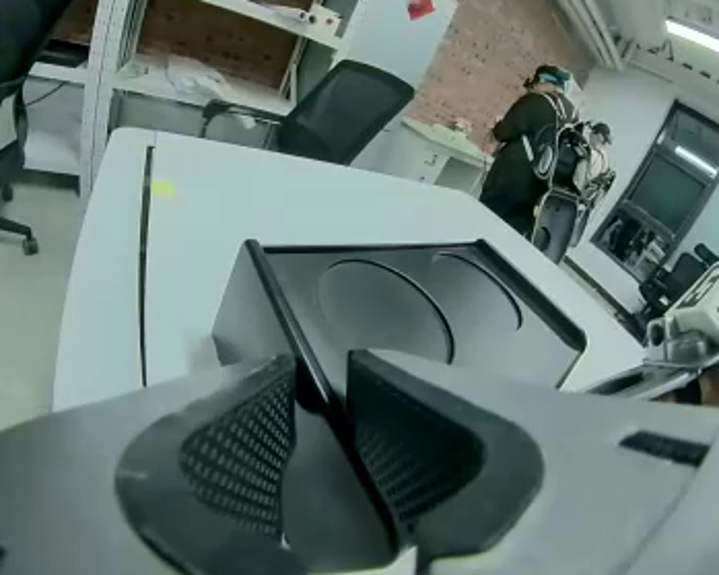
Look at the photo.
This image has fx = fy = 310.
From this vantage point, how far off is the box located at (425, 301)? Approximately 20.4 cm.
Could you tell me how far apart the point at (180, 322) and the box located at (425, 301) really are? Approximately 16.3 cm.
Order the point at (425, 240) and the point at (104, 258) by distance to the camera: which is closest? The point at (104, 258).
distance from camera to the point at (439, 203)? Approximately 64.3 cm.
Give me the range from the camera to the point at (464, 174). Approximately 254.4 cm.
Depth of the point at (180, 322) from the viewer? Approximately 19.6 cm.
